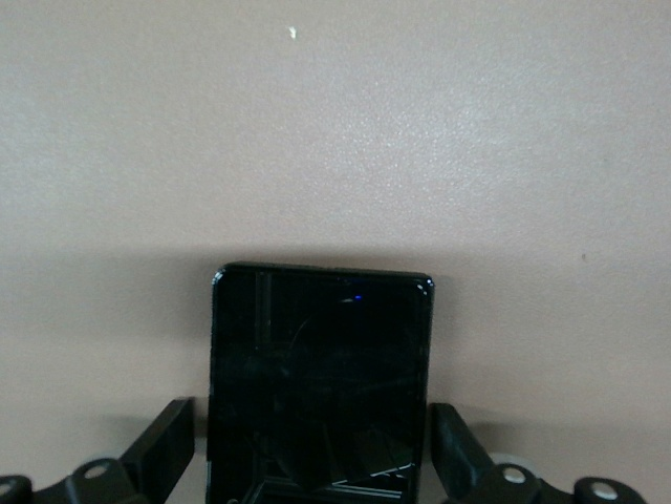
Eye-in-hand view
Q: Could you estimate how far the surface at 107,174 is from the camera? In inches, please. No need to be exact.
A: ~5 in
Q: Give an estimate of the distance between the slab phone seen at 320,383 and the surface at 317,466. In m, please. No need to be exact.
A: ~0.03 m
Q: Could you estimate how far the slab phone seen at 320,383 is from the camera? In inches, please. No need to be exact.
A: ~5 in
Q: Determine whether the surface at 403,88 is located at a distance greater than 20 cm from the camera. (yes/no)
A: No
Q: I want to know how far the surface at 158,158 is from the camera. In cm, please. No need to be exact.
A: ~14 cm
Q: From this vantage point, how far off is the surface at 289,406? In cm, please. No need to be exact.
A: ~13 cm
